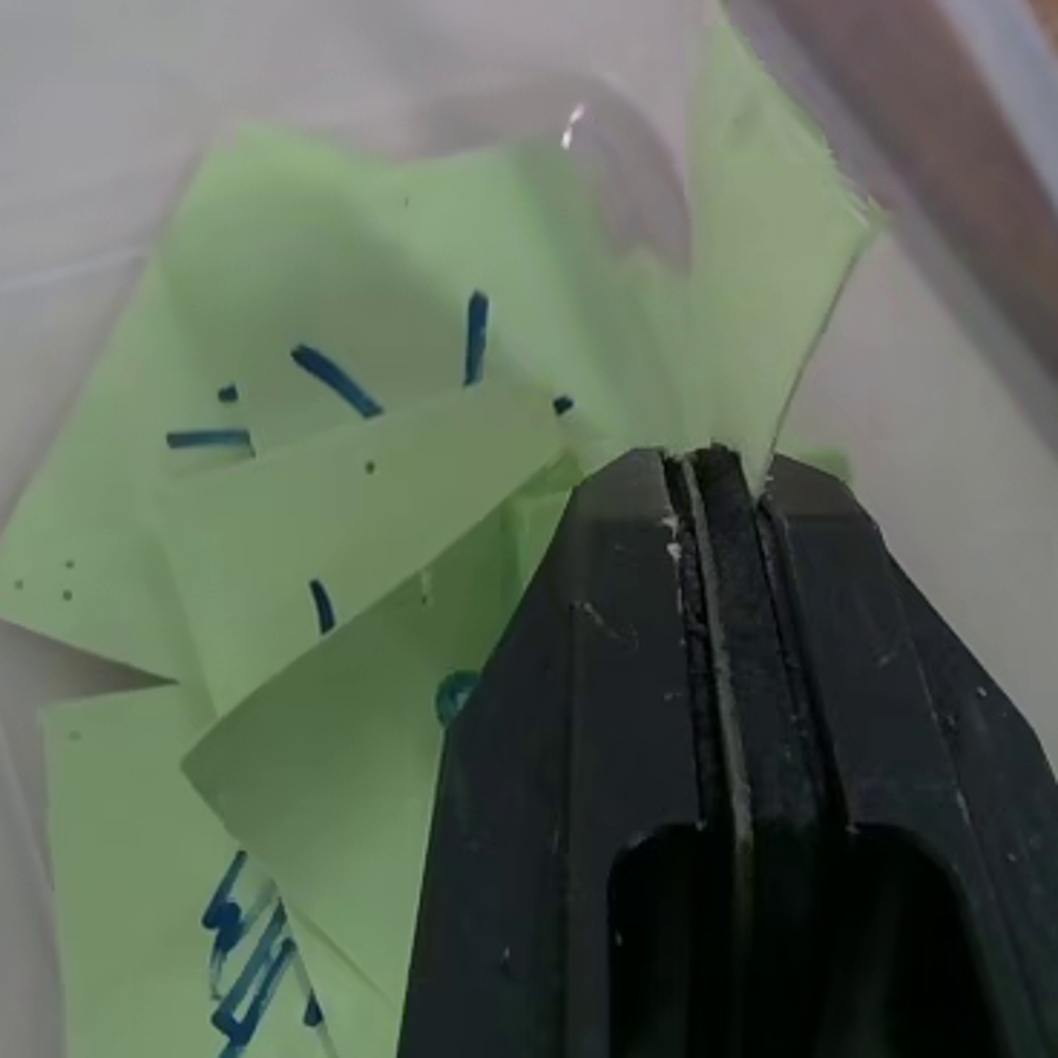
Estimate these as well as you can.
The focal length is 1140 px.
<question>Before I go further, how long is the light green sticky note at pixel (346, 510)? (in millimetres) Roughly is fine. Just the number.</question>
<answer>44</answer>
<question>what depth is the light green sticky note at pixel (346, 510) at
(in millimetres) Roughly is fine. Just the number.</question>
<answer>127</answer>
